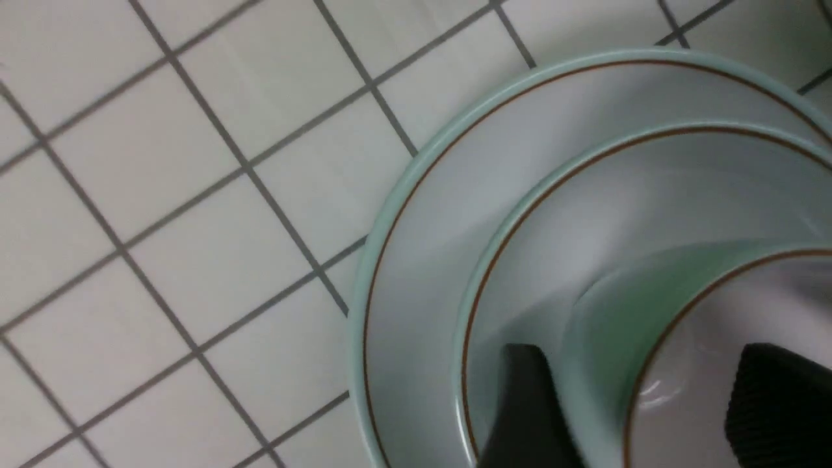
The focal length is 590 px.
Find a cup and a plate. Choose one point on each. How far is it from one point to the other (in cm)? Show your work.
Cup: pixel (660, 429), depth ≈ 20.1 cm
Plate: pixel (689, 184), depth ≈ 19.0 cm
Gap in the image plane ≈ 8.3 cm
Depth gap = 20.1 - 19.0 = 1.1 cm
Straight-line distance = √(gap in the image plane² + depth gap²) = √(8.3² + 1.1²) = 8.4 cm
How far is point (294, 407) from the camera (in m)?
0.197
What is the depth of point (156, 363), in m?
0.192
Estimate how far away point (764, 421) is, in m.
0.110
